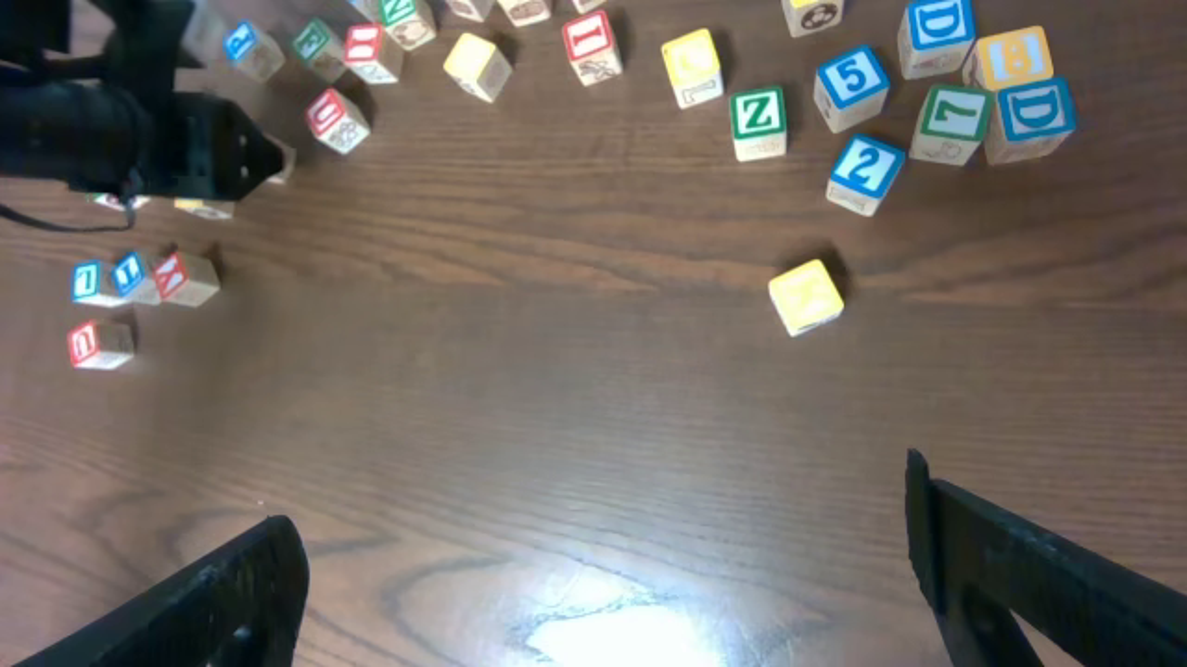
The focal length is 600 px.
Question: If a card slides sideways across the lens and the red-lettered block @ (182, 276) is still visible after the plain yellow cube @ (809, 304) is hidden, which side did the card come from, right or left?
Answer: Right

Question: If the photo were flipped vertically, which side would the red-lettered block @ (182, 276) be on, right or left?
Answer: Left

